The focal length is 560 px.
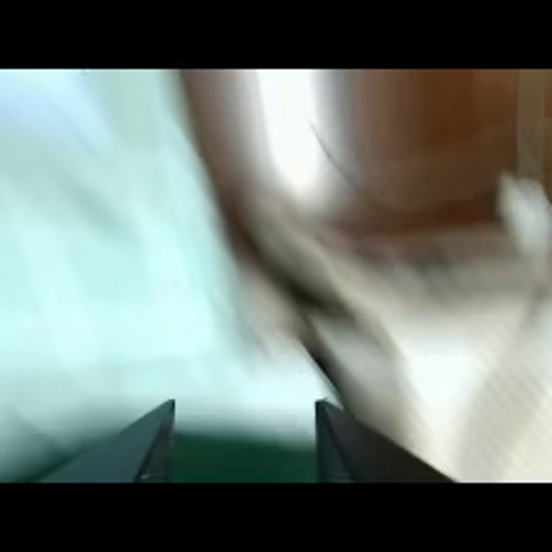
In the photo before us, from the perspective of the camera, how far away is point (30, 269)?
296 millimetres

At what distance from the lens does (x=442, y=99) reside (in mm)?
320

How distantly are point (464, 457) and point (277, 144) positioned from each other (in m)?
0.216

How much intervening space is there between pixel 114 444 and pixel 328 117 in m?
0.228

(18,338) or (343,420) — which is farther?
(18,338)

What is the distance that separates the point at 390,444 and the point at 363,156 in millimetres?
203

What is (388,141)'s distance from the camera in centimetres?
31.7

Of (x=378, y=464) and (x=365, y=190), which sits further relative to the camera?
(x=365, y=190)

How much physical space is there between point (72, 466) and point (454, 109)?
0.944ft

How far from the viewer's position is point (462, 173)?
326 mm

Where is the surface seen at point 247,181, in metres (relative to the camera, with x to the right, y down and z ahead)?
(0.004, -0.069, 0.308)

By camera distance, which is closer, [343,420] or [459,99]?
[343,420]

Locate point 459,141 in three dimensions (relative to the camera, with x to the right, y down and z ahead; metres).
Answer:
(0.126, -0.094, 0.324)

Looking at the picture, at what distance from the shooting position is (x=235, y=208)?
30.8cm

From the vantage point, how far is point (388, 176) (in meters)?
0.319

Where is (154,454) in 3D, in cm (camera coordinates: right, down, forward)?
(-2.4, 4.2, 16.1)

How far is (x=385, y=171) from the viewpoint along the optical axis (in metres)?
0.319

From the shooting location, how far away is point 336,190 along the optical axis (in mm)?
316

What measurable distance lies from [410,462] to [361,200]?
0.666ft

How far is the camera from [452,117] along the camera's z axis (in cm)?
32.1
